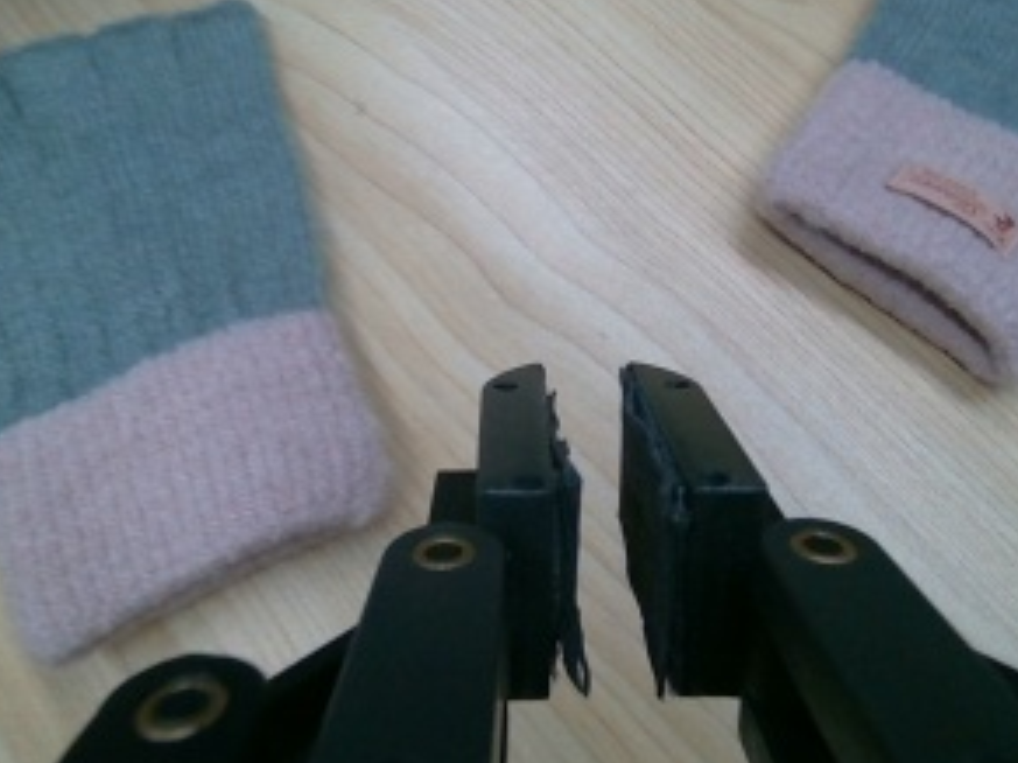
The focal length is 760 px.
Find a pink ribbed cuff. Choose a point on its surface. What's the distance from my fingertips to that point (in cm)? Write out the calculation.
Where the fingertips would meet: pixel (580, 418), depth ≈ 11.2 cm
Pink ribbed cuff: pixel (1002, 302), depth ≈ 17.7 cm
Ahead = object depth − fingertip depth = 17.7 − 11.2 = 6.5 cm
Right of the fingertips ≈ 10.4 cm
Down from the fingertips ≈ -2.3 cm
Straight-line distance = √(ahead² + right² + down²) = √(6.5² + 10.4² + (-2.3)²) = 12.5 cm
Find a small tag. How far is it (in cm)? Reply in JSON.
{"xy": [921, 183], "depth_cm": 18.7}
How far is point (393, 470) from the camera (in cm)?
17.7
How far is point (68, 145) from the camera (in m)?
0.201
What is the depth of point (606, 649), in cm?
16.6
